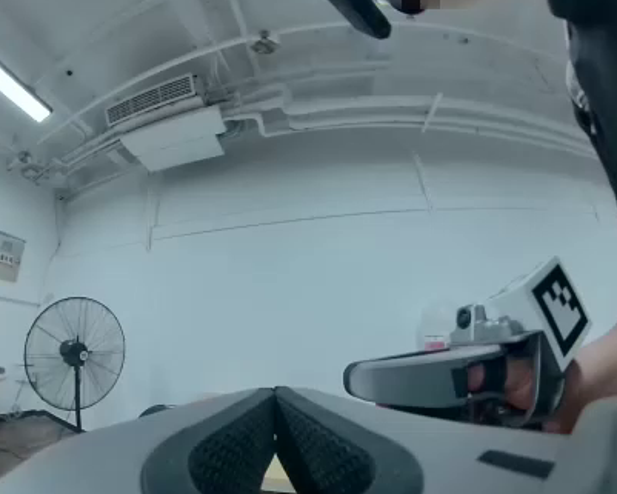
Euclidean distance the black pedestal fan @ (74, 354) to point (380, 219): 2.61 m.
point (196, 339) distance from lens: 1.71 m.
